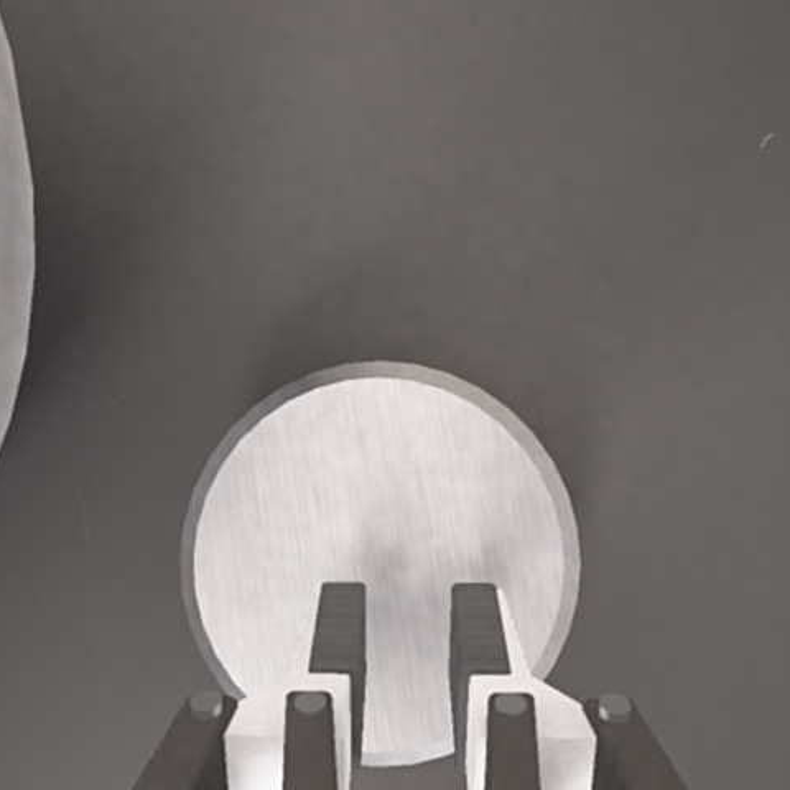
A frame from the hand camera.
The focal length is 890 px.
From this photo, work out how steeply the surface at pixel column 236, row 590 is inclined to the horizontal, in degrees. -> 0°
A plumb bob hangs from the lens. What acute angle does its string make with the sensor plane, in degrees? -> 85°
